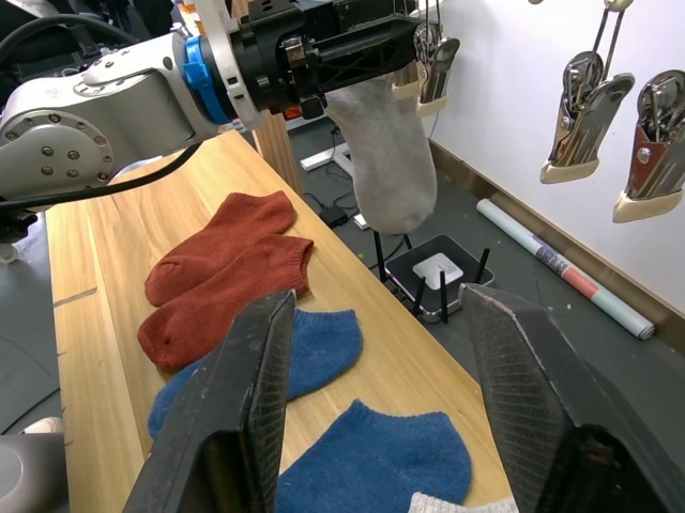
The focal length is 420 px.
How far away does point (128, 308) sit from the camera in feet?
1.388

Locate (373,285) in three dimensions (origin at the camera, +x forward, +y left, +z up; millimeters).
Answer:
(402, -29, -30)

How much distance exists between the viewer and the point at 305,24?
0.226m

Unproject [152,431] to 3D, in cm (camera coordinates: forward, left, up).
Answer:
(31.4, 14.4, -13.4)

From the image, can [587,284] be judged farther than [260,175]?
Yes

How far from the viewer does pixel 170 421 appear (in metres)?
0.060

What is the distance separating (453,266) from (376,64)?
38.10 inches

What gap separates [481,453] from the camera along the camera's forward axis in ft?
0.918

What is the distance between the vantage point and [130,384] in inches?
14.08

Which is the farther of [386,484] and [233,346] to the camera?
[386,484]

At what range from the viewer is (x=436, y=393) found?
31.7 cm

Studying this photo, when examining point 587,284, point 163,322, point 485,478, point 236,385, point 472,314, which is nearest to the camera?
point 236,385

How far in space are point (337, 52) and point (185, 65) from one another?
0.083 m

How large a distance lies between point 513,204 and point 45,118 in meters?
1.246

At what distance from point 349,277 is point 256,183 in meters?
0.221

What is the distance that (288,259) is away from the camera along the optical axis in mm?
430

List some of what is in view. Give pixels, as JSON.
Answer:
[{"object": "light grey sock", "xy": [384, 159]}]

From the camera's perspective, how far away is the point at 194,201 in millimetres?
545
